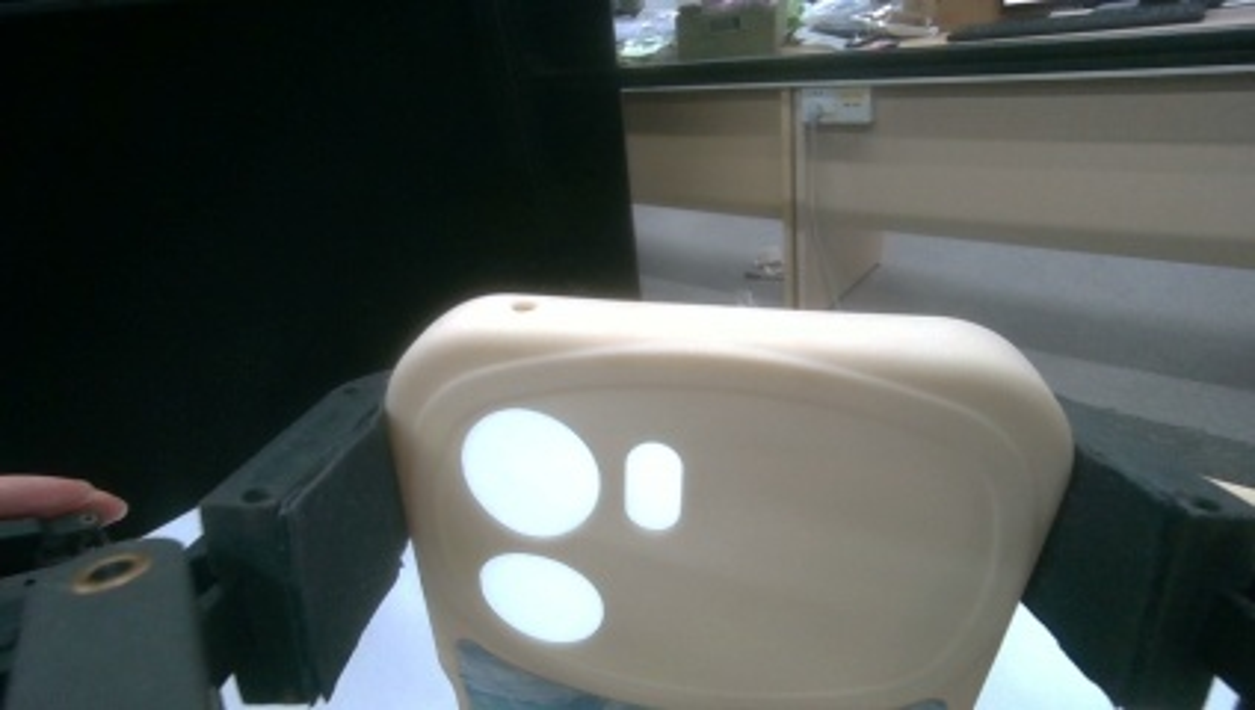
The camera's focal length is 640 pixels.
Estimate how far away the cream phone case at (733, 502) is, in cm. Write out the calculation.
Real size ≈ 8.1 cm
Edges: (406, 502), (1058, 502)
Apparent size = 1058 - 406 = 652 px
Distance = focal length × real size / apparent size = 640 × 8.1 / 652 = 8.0 cm
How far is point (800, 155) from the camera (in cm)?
166.0
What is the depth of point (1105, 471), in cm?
7.1
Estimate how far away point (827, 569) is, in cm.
7.9
